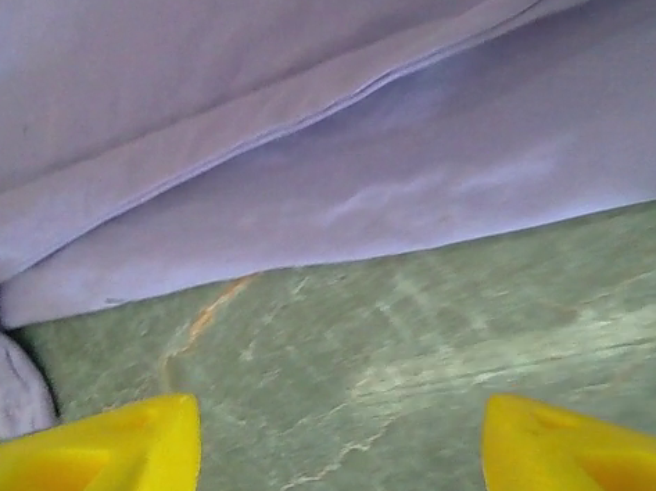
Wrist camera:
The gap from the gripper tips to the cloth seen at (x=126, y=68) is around 7.3 in.
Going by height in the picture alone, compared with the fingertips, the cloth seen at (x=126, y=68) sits higher.
